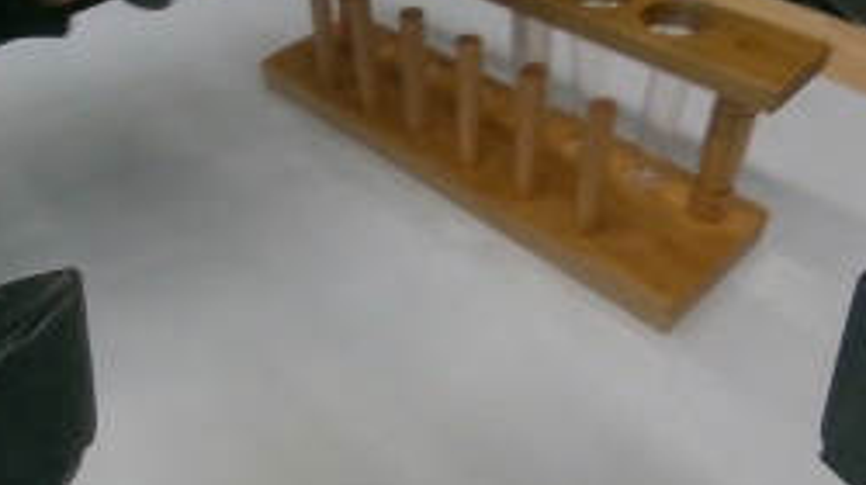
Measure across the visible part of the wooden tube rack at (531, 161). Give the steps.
Real size: about 19.1 cm
Opposite edges: (313, 28), (733, 182)
Size in pixels = sqrt((733 - 313)^2 + (182 - 28)^2) = 447 px
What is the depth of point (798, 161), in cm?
32.5
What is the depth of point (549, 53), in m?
0.304
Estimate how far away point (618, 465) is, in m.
0.233
